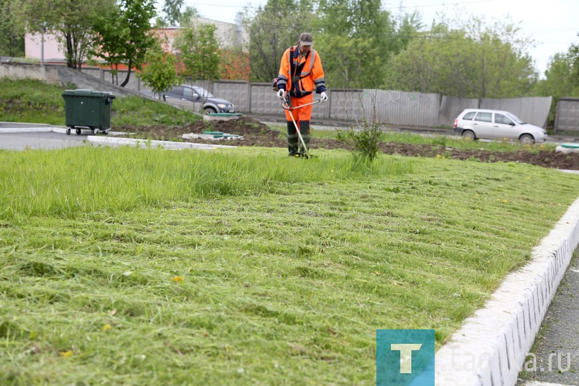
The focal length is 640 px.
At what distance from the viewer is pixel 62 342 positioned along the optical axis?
8.07 feet

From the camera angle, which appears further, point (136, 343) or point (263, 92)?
point (263, 92)

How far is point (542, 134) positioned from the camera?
26296 millimetres

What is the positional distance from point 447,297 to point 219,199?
2.78m

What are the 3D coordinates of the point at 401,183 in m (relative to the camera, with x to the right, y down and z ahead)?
(1.38, -0.12, 7.88)

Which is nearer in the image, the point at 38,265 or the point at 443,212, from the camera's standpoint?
the point at 38,265

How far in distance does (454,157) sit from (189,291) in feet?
40.7

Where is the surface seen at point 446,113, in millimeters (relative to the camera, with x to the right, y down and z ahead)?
(9818, -4945, 39764)

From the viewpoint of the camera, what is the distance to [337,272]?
3809 millimetres

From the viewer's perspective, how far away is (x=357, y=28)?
2146 inches

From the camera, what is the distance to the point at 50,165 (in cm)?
627

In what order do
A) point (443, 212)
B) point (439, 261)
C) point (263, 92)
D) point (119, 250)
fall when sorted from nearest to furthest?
point (119, 250) < point (439, 261) < point (443, 212) < point (263, 92)

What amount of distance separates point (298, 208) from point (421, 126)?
3488 centimetres

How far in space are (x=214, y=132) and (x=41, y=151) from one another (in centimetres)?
950

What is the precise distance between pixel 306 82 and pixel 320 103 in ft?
97.7

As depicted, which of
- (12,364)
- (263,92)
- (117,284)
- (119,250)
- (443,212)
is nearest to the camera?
(12,364)

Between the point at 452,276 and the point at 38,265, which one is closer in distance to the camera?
the point at 38,265

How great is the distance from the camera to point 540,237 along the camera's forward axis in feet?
19.2

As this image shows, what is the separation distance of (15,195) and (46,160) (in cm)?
215

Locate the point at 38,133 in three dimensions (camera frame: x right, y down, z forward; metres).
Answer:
(-6.66, -1.57, 16.87)

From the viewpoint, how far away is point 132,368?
7.64ft

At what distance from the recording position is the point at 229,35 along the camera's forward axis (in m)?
61.4

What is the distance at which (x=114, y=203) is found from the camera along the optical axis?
193 inches
